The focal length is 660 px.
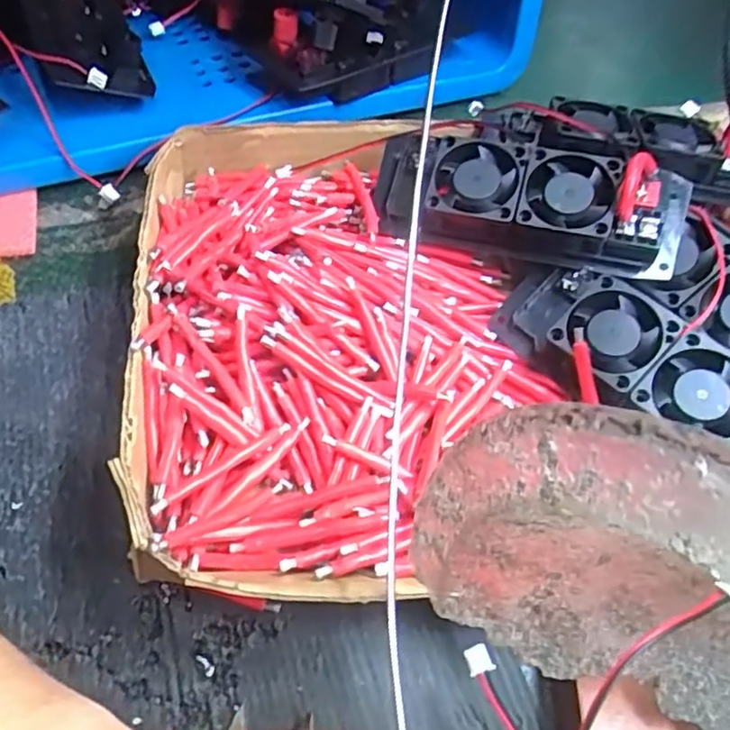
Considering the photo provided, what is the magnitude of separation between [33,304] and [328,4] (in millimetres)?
216

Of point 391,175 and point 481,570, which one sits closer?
point 481,570

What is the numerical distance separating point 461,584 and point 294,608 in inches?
3.07

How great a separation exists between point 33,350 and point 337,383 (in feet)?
0.473

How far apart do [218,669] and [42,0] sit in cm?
39.0

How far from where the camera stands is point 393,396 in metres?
0.269

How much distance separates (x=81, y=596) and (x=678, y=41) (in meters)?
0.702

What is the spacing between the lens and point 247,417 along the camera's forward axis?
25.4 cm

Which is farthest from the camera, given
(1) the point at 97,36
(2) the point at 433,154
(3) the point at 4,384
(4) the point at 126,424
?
(1) the point at 97,36

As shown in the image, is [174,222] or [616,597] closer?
[616,597]

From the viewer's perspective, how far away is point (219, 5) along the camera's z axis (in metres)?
0.428

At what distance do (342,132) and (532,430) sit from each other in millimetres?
270

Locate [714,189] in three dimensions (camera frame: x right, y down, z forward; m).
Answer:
(0.168, -0.084, 0.319)

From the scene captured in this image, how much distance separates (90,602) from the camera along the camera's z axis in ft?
0.785

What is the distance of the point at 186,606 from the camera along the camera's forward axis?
0.239 metres

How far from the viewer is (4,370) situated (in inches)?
11.58

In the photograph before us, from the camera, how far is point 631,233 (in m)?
0.286

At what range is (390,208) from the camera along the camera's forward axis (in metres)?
0.317

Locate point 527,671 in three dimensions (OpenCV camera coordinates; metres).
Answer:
(0.058, 0.109, 0.235)

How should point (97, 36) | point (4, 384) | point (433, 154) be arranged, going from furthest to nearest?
1. point (97, 36)
2. point (433, 154)
3. point (4, 384)

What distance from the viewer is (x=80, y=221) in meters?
0.355

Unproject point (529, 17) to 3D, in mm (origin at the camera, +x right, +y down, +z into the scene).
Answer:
(104, -220, 419)

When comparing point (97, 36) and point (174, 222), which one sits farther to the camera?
point (97, 36)
